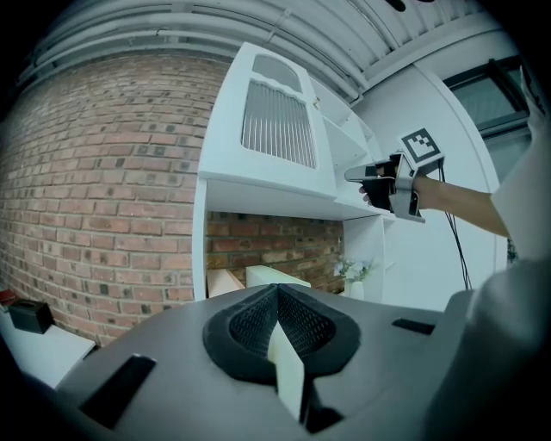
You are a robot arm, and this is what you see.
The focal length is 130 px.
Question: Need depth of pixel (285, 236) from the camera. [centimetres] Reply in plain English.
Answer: The estimated depth of pixel (285, 236) from the camera is 59.7 centimetres.

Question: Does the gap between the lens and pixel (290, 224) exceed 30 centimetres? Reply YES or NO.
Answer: YES

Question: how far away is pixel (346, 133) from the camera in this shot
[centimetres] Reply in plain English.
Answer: Pixel (346, 133) has a depth from the camera of 45.1 centimetres.

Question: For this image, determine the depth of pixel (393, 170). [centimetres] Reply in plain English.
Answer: Pixel (393, 170) is at a depth of 17.6 centimetres.

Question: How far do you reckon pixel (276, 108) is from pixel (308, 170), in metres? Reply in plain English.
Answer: A string stretched from pixel (276, 108) to pixel (308, 170) would measure 0.184 metres.

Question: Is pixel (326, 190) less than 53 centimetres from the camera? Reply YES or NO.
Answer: YES

